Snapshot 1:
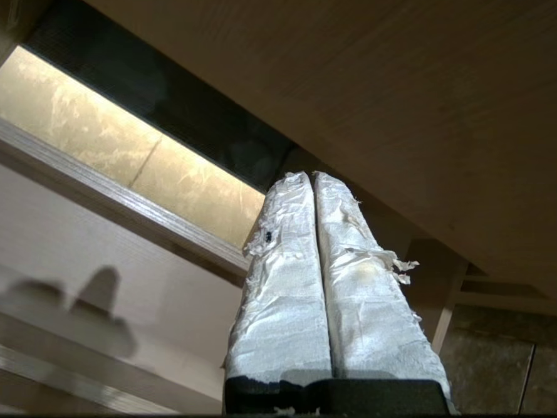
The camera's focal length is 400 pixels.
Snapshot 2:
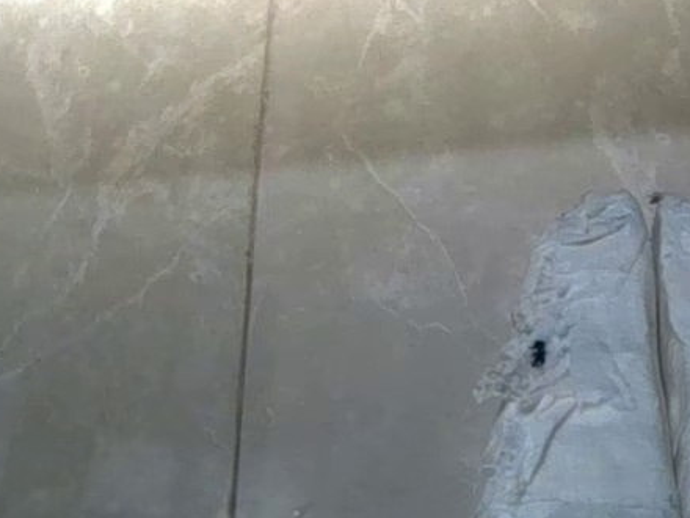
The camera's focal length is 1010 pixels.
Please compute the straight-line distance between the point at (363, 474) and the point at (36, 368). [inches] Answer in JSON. {"answer_in": 9.5}
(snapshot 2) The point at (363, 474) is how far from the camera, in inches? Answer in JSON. {"answer_in": 24.5}
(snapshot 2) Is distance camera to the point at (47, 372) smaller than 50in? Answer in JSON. {"answer": true}
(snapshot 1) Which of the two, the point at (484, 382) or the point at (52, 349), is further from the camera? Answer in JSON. {"answer": "point at (484, 382)"}
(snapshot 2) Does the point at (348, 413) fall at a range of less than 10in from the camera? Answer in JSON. {"answer": false}
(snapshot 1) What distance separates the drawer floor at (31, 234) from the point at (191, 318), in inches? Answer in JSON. {"answer_in": 8.4}
